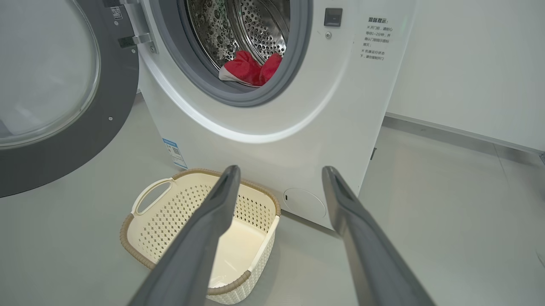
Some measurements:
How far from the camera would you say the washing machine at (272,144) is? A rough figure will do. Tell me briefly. 41 cm from the camera.
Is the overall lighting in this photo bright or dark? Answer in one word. Bright
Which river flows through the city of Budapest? The Danube flows through Budapest.
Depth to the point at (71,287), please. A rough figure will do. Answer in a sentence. The camera is 42 cm from the point at (71,287).
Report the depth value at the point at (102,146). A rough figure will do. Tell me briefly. About 41 cm from the camera.
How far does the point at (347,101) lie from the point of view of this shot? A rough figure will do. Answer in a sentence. The depth is 29 cm.
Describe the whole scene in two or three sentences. A white front-loading washing machine stands on a pale floor with its round door open and some red and white fabric inside the drum. An empty cream-coloured basket with a brown rim sits on the floor in front of it. Two dark gripper fingers reach into the view from the bottom edge.
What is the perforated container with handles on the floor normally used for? It is normally used for holding or carrying things such as laundry.
